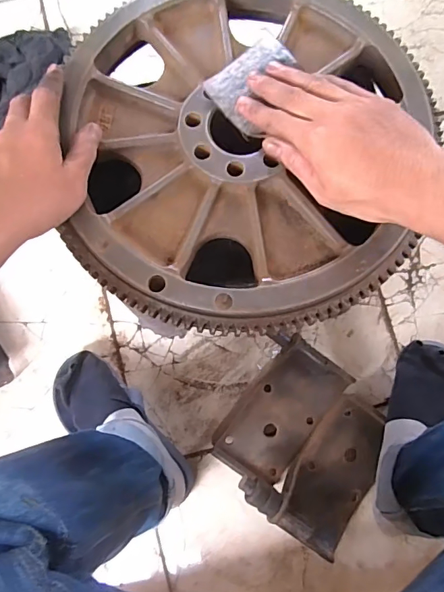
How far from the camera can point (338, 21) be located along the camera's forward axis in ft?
1.236

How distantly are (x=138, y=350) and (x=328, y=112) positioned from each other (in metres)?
0.474

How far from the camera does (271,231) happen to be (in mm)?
345

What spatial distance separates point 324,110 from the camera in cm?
30.4

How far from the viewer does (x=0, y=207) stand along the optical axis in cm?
27.9

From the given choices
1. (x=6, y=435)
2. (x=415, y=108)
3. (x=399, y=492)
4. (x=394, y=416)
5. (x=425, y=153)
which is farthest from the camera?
(x=6, y=435)

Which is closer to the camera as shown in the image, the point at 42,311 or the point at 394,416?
the point at 394,416

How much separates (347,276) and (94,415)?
41.5 cm

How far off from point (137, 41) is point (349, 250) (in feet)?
0.849

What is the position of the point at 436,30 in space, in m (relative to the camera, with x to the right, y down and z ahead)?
(0.342, -0.425, 0.707)

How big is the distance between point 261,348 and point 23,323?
0.367 meters

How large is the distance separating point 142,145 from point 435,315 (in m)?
0.508

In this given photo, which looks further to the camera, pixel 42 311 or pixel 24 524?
pixel 42 311

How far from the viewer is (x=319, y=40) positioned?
38.2 centimetres

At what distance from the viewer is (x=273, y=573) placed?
0.621 meters

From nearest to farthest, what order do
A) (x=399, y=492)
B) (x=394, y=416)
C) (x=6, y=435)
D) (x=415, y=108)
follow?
(x=415, y=108) → (x=399, y=492) → (x=394, y=416) → (x=6, y=435)

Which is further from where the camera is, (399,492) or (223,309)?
(399,492)

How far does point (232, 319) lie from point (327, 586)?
50.6 cm

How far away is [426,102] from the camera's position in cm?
35.4

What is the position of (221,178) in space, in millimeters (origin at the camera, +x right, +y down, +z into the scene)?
(0, -91, 345)

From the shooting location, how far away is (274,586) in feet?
2.027

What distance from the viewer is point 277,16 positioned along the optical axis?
1.306ft

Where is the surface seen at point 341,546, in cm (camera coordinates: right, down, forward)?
(16.9, 35.4, 63.2)
